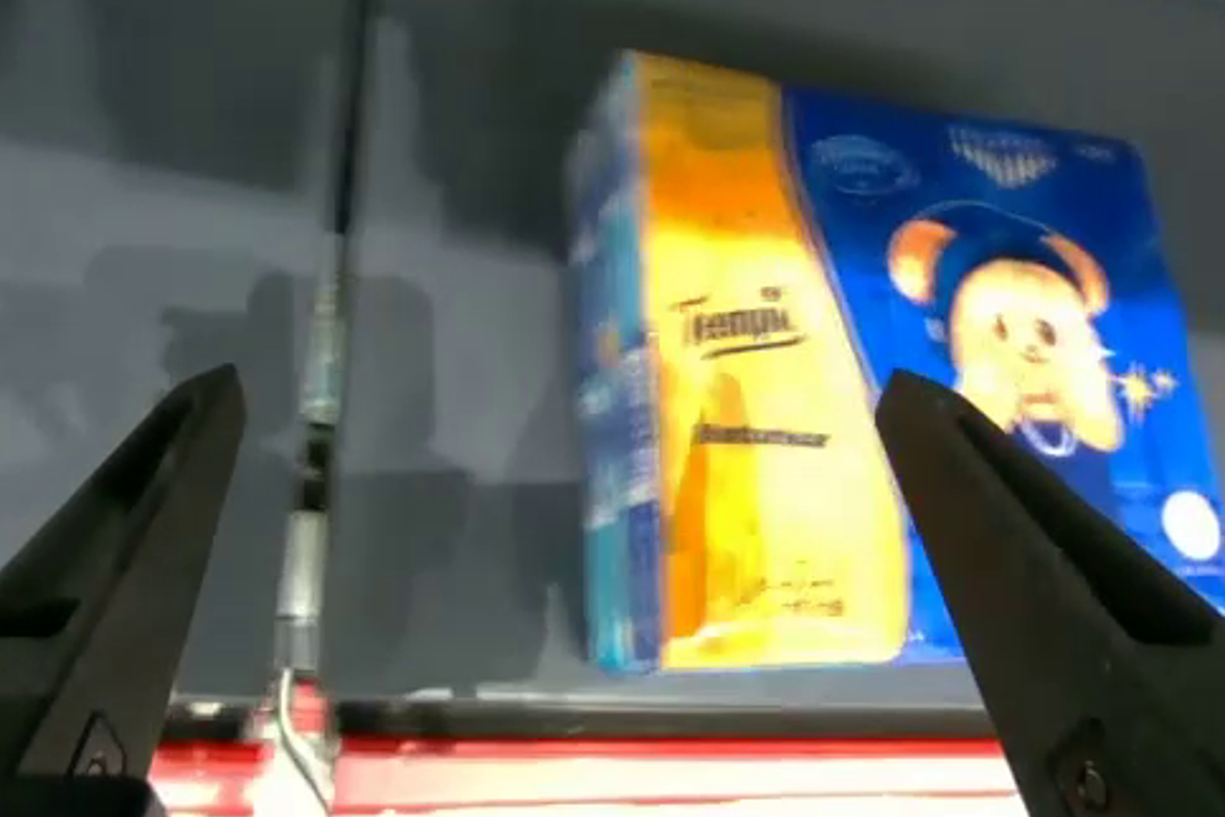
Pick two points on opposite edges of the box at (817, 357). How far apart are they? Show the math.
Real span: about 16.1 cm
Edge pixels: (574, 372), (1184, 336)
Apparent span = sqrt((1184 - 574)^2 + (372 - 336)^2) = 611 px
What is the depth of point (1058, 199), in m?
0.224
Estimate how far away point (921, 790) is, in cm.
23.0
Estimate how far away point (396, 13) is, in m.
0.246
